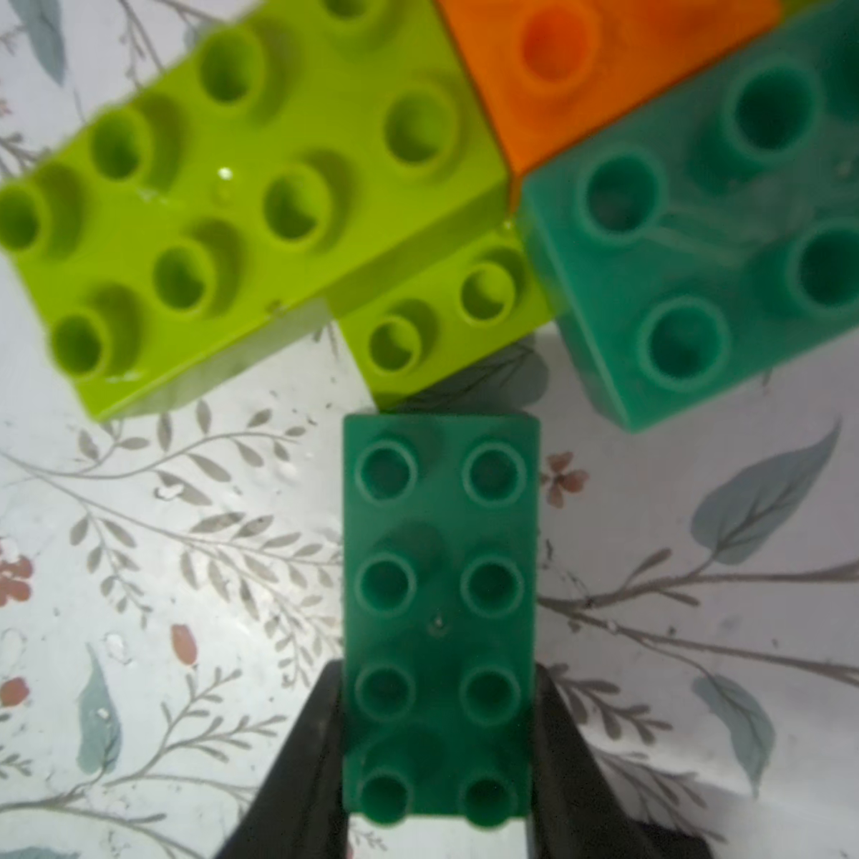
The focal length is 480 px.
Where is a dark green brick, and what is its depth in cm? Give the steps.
Location: (439, 566)
Edge pixels: (344, 620), (535, 621)
Apparent span = sqrt((535 - 344)^2 + (621 - 620)^2) = 191 px
Physical span ≈ 3.1 cm
Depth = focal length * physical span / apparent span = 480 * 3.1 / 191 = 7.8 cm
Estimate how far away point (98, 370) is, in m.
0.066
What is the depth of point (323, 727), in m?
0.076
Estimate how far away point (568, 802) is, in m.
0.063
